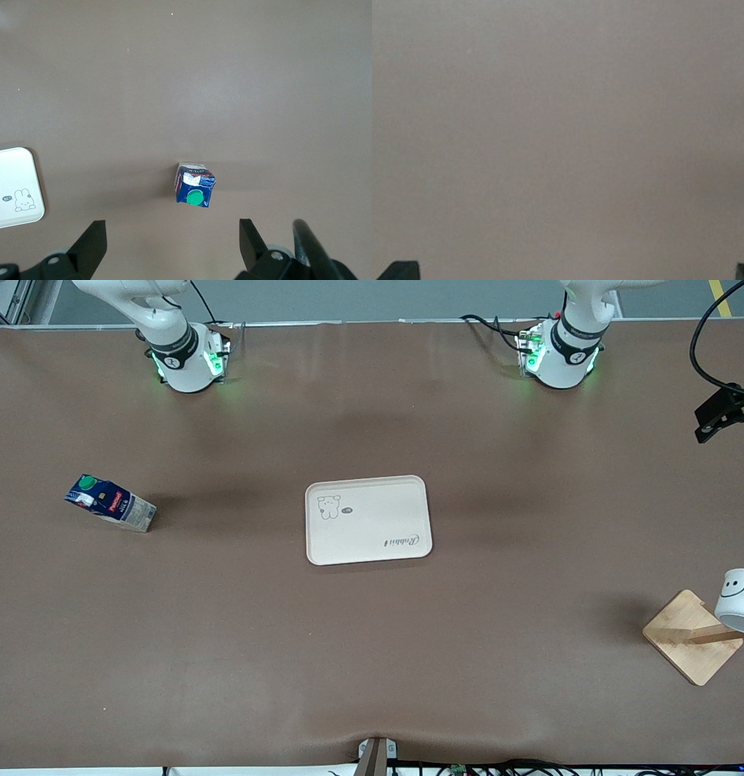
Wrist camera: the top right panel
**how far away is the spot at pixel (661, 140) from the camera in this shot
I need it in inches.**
approximately 24.9 in

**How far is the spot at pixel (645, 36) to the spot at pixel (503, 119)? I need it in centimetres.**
approximately 20.0 cm

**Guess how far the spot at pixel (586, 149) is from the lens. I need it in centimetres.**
approximately 65.4 cm

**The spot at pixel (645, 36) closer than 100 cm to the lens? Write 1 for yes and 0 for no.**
1

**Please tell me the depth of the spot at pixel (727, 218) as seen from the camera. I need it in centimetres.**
approximately 63.8 cm

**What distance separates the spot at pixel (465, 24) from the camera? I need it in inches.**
approximately 25.6 in

